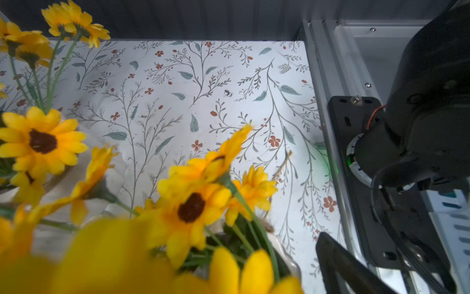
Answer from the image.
Q: left or right of the gripper, the bloom located at x=43, y=143?
A: Left.
Q: How far is the bloom located at x=43, y=143 from the tool's pointing line, up or down, in the wrist camera image? Give it in metres.
A: 0.044 m up.
Q: How far must I push the gripper forward so the fingertips line up with the bloom located at x=43, y=143? Give it in metres.
A: 0.028 m.
